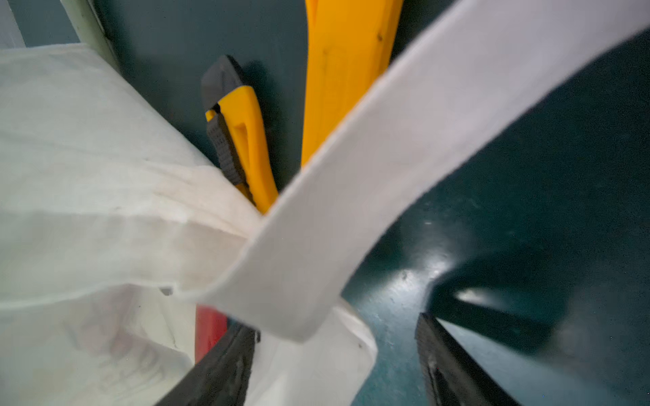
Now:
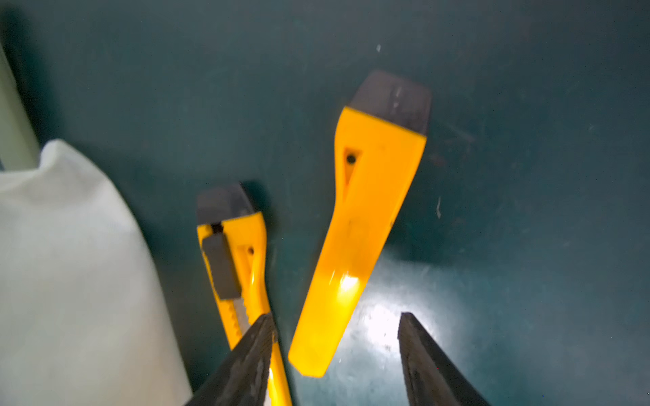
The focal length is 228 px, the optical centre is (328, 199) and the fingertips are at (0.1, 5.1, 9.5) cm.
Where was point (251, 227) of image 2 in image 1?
[241, 103]
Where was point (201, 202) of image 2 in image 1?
[202, 86]
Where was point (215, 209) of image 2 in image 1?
[210, 88]
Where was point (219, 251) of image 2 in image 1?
[217, 132]
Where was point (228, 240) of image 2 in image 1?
[225, 121]
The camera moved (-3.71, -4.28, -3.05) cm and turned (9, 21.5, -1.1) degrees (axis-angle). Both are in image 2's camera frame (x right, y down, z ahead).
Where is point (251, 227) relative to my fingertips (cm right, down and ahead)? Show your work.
In image 1: (241, 103)
Lens distortion: small
With the camera's turn undone = (241, 103) rotated by (-9, -21.5, 1.1) degrees = (132, 122)
Disparity in x = 132 − 251 = -119 px
Pixels from centre = 132 − 328 = -196 px
Depth = (focal length × move right − pixels from centre × move ahead) ÷ disparity = (228 × (-3.71) − (-196) × (-3.05)) ÷ (-119) = (-845.88 − 597.8) ÷ (-119) = -1443.68 ÷ (-119) = 12.1 cm
Right of the camera = (x − centre x) × depth ÷ focal length = (251 − 328) × 12.1 ÷ 228 = -4.1 cm
Down from the camera = (y − centre y) × depth ÷ focal length = (227 − 199) × 12.1 ÷ 228 = 1.5 cm
Offset = (right, down, depth) − fingertips = (-4.1, 1.5, 12.1) − (0.1, 5.1, 9.5) = (-4.2, -3.6, 2.6) cm
Between the fingers? no
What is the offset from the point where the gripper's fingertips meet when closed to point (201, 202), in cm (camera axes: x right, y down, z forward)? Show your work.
In image 1: (202, 86)
Lens distortion: small
With the camera's turn undone = (202, 86) rotated by (-9, -21.5, 1.1) degrees = (74, 94)
Disparity in x = 74 − 201 = -127 px
Pixels from centre = 74 − 328 = -254 px
Depth = (focal length × move right − pixels from centre × move ahead) ÷ disparity = (228 × (-3.71) − (-254) × (-3.05)) ÷ (-127) = (-845.88 − 774.7) ÷ (-127) = -1620.58 ÷ (-127) = 12.8 cm
Right of the camera = (x − centre x) × depth ÷ focal length = (201 − 328) × 12.8 ÷ 228 = -7.1 cm
Down from the camera = (y − centre y) × depth ÷ focal length = (202 − 199) × 12.8 ÷ 228 = 0.2 cm
Offset = (right, down, depth) − fingertips = (-7.1, 0.2, 12.8) − (0.1, 5.1, 9.5) = (-7.2, -4.9, 3.3) cm
Between the fingers? no
